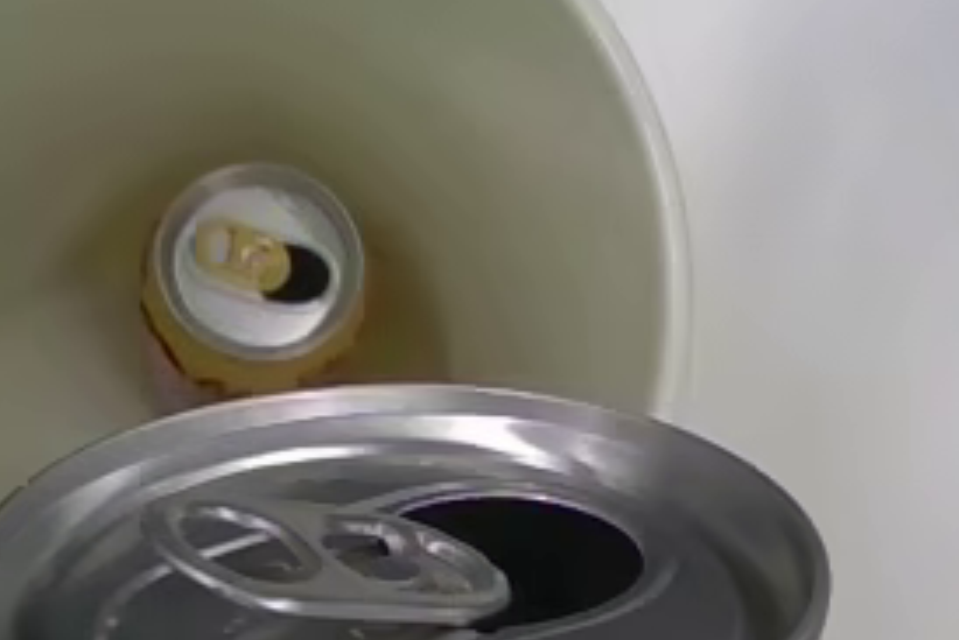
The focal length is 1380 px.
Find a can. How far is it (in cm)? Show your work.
Position in the image: (236, 281)
Edge pixels: (143, 285), (367, 272)
Apparent span = sqrt((367 - 143)^2 + (285 - 272)^2) = 224 px
Actual span ≈ 6.0 cm
Distance = focal length * actual span / apparent span = 1380 * 6.0 / 224 = 37.0 cm
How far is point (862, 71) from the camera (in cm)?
55.6
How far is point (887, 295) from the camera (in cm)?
53.9
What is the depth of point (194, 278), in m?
0.366
